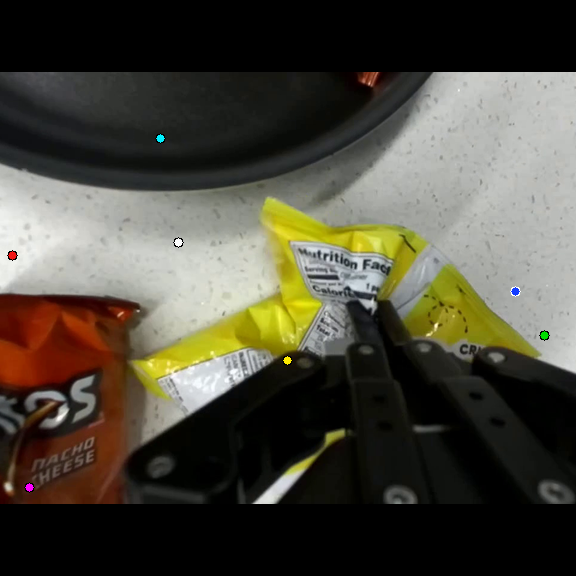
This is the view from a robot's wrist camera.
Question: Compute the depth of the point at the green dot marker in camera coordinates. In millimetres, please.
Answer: 288mm.

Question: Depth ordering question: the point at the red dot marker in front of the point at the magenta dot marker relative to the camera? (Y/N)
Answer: N.

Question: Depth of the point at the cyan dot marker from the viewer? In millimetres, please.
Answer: 188mm.

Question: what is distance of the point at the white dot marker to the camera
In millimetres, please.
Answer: 204mm.

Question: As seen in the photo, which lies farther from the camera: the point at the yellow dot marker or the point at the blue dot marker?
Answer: The point at the blue dot marker.

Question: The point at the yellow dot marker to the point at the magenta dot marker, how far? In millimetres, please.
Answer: 101mm.

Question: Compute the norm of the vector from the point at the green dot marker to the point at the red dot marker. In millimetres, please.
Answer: 305mm.

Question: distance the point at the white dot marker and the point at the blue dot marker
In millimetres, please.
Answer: 209mm.

